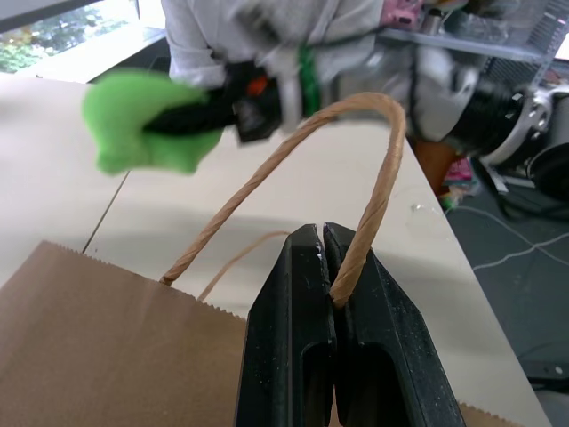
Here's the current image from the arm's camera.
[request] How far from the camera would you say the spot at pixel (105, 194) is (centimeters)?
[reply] 38.9 cm
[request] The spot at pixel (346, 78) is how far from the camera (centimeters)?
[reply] 26.5 cm
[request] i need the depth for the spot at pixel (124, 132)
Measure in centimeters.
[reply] 24.7 cm
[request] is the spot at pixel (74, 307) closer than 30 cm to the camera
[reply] yes
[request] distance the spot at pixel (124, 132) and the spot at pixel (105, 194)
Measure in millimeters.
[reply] 170 mm
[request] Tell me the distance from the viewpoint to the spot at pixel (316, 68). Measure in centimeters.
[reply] 26.2 cm
